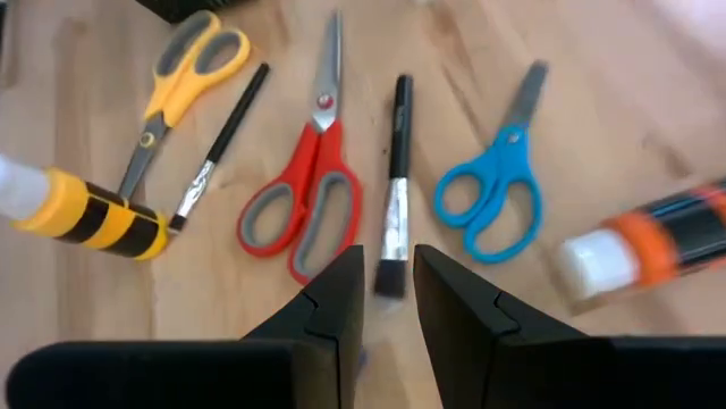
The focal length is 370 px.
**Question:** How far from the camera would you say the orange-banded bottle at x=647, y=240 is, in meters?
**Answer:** 0.153

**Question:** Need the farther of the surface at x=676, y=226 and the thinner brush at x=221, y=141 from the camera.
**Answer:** thinner brush at x=221, y=141

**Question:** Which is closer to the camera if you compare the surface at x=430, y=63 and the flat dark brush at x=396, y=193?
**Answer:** flat dark brush at x=396, y=193

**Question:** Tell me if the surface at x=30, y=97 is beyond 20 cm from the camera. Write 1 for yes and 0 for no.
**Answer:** 1

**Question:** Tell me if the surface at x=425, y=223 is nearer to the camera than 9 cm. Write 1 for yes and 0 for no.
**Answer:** 0

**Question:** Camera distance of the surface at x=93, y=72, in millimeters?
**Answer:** 313

